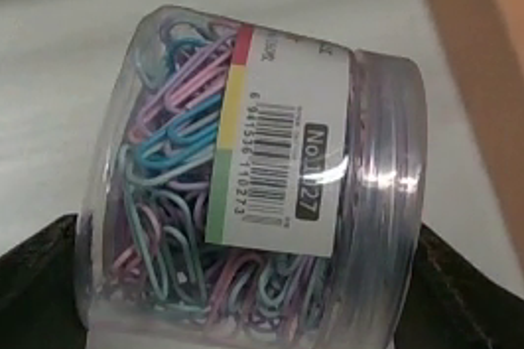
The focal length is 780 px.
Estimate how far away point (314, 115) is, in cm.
12.4
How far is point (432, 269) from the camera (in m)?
0.11
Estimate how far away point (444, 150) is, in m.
0.38
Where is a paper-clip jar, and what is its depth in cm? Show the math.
Pixel: (251, 215)
Endpoints: (92, 158), (417, 229)
Apparent size = sqrt((417 - 92)^2 + (229 - 158)^2) = 333 px
True size ≈ 5.4 cm
Distance from the camera = focal length * true size / apparent size = 780 * 5.4 / 333 = 12.6 cm
